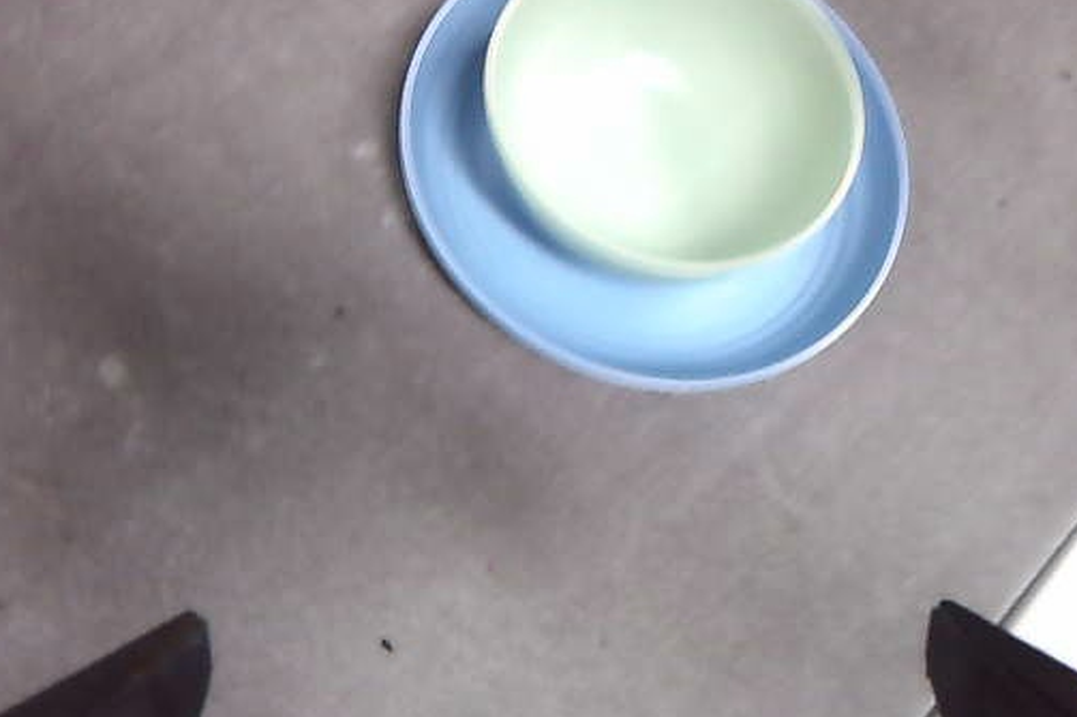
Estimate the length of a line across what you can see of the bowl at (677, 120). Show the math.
Physical size ≈ 13.5 cm
Edges: (502, 158), (841, 45)
Apparent size = √((841 − 502)² + (158 − 45)²) = 357 px
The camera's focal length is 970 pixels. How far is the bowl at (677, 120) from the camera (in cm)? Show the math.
Distance from the camera = focal length × physical size ÷ apparent size = 970 × 13.5 ÷ 357 = 36.7 cm
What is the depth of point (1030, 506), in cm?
38.4
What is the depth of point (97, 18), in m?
0.38
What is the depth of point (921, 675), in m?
0.36
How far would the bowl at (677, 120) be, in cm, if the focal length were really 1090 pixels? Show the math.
Distance from the camera = focal length × physical size ÷ apparent size = 1090 × 13.5 ÷ 357 = 41.2 cm
